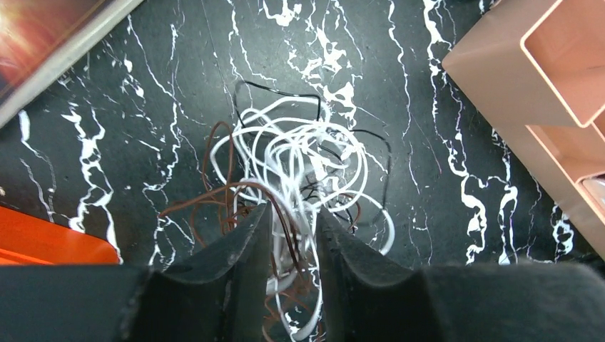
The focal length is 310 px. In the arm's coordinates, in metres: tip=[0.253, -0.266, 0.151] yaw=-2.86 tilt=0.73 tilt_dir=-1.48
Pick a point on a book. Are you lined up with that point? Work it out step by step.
Book: at (51, 28)
Going straight down, the gripper lands at: (270, 169)
Offset right in the picture ≈ -0.157 m
Offset up in the picture ≈ 0.108 m
Picture right, in the arm's axes = (cos(yaw), sin(yaw)) = (cos(-2.86), sin(-2.86)) = (-0.961, -0.278)
Picture up, in the arm's axes = (-sin(yaw), cos(yaw)) = (0.278, -0.961)
Move = offset right × picture right + offset up × picture up = -0.157 × (-0.961, -0.278) + 0.108 × (0.278, -0.961) = (0.181, -0.060) m
New position = tip + move = (0.253, -0.266) + (0.181, -0.060) = (0.434, -0.326) m
Length of the move = √(0.181² + (-0.060)²) = 0.191 m
Lined up (within 0.02 m)? 0.191 ≥ 0.02, so no
